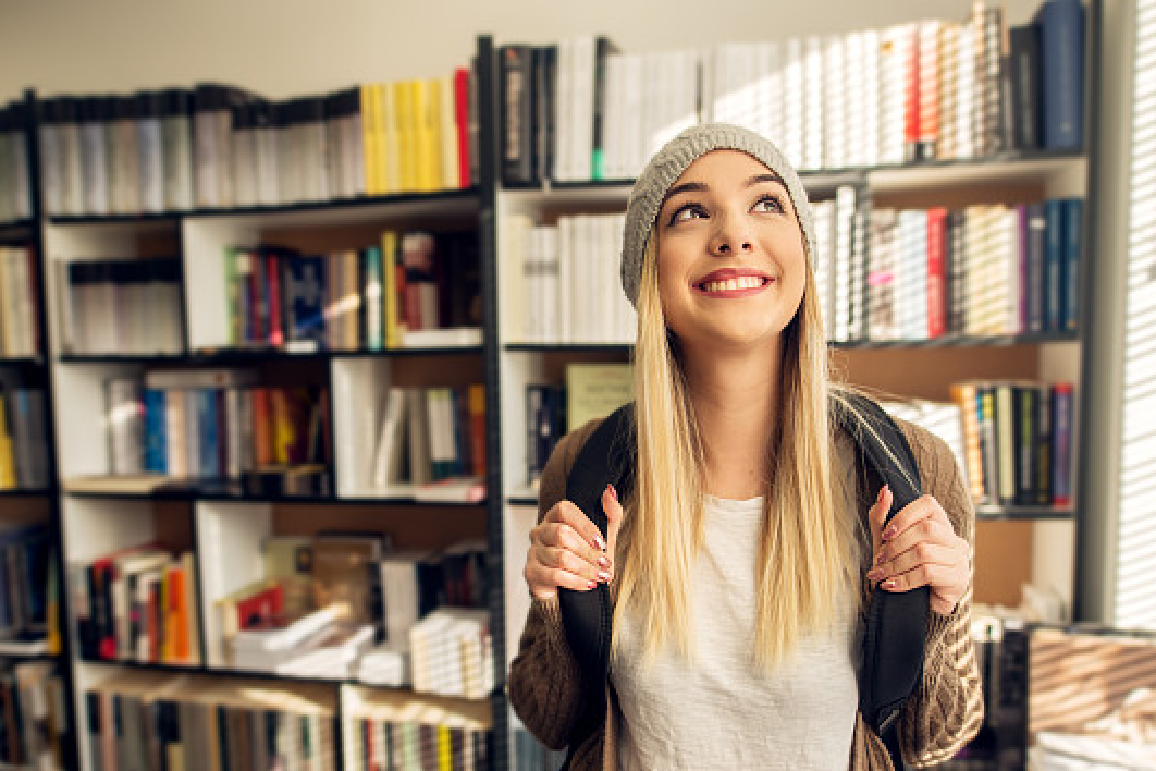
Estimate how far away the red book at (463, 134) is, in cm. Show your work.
Edge pixels: (461, 67), (464, 187)
Physical size ≈ 28.9 cm
Size in the image = √((464 - 461)² + (187 - 67)²) = 120 px
Focal length ≈ 850 px
Depth = focal length · physical size / size in the image = 850 · 28.9 / 120 = 204.7 cm
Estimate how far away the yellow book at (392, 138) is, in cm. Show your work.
Edge pixels: (389, 82), (391, 192)
Physical size ≈ 27.2 cm
Size in the image = √((391 - 389)² + (192 - 82)²) = 110 px
Depth = focal length · physical size / size in the image = 850 · 27.2 / 110 = 210.2 cm
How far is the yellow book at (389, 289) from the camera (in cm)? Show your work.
Edge pixels: (389, 229), (392, 348)
Physical size ≈ 30.2 cm
Size in the image = √((392 - 389)² + (348 - 229)²) = 119 px
Depth = focal length · physical size / size in the image = 850 · 30.2 / 119 = 215.7 cm
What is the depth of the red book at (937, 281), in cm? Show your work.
Edge pixels: (936, 208), (936, 338)
Physical size ≈ 28.2 cm
Size in the image = 338 - 208 = 130 px
Depth = focal length · physical size / size in the image = 850 · 28.2 / 130 = 184.4 cm
